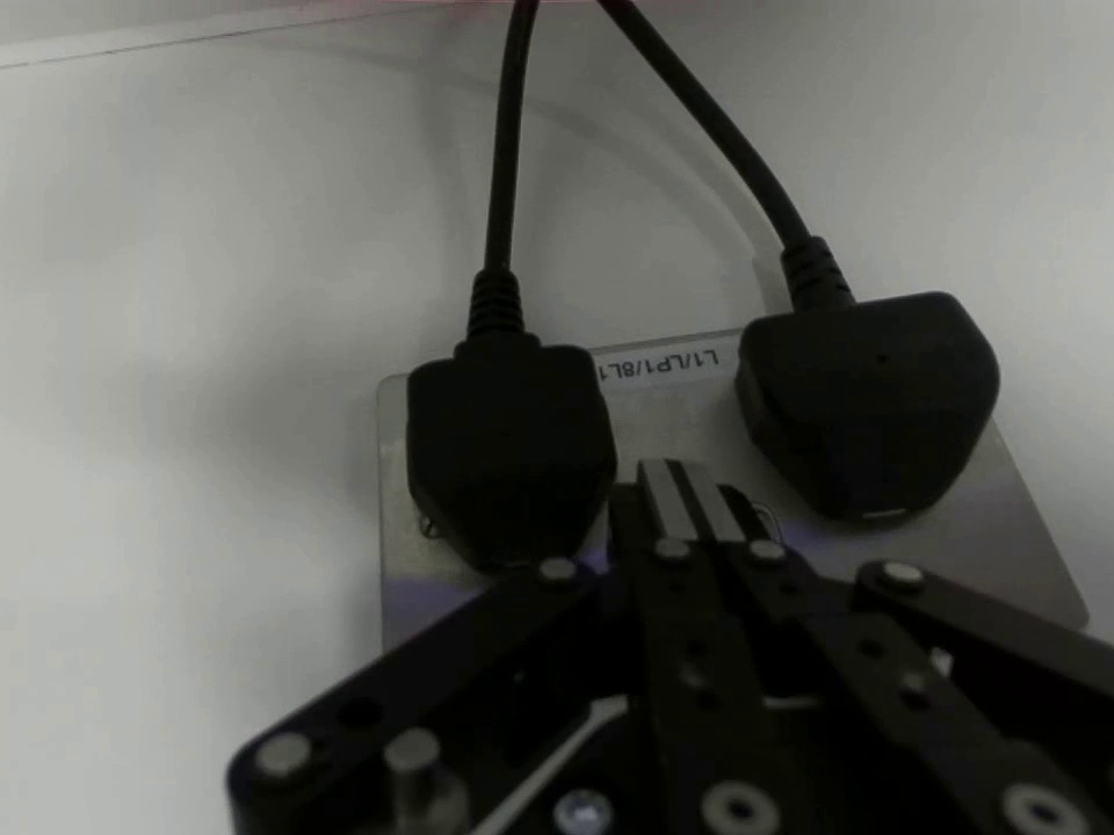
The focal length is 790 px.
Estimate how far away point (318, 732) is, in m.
0.088
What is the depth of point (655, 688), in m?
0.087
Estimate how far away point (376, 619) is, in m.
0.179
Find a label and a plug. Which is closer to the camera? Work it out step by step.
Label: at (701, 357), depth: about 20.4 cm
Plug: at (511, 448), depth: about 16.8 cm
Comparison: 16.8 < 20.4
Closer to the camera: plug
